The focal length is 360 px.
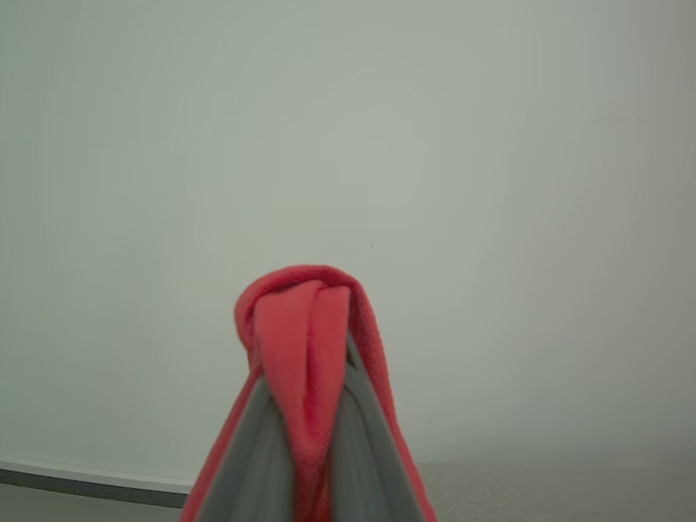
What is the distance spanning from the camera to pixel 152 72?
58.7cm

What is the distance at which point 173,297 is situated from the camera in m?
0.639

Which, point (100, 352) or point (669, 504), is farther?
point (100, 352)

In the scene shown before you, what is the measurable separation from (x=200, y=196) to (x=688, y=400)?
1.014 meters

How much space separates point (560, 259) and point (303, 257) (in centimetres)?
45.3

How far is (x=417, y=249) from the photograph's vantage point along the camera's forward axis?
25.32 inches

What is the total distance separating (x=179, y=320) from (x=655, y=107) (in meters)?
0.903

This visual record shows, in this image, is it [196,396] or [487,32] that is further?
[196,396]

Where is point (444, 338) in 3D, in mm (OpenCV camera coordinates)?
(177, 144, 666)

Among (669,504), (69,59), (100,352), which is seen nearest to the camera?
(669,504)

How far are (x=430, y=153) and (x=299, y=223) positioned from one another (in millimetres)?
251

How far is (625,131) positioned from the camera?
0.622m

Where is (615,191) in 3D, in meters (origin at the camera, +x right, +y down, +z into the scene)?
(0.454, -0.117, 0.637)

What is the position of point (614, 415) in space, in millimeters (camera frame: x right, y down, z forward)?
(525, 304, 698)

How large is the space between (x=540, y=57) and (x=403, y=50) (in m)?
0.220

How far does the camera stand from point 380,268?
2.118ft

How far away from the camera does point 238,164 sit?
614mm

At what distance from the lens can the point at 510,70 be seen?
0.606m

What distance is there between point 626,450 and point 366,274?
65.0cm

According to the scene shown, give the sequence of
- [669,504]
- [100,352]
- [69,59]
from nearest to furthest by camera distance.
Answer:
[669,504]
[69,59]
[100,352]

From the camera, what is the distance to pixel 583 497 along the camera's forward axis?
37.8cm

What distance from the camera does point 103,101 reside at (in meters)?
0.590

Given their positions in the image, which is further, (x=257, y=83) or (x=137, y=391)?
(x=137, y=391)
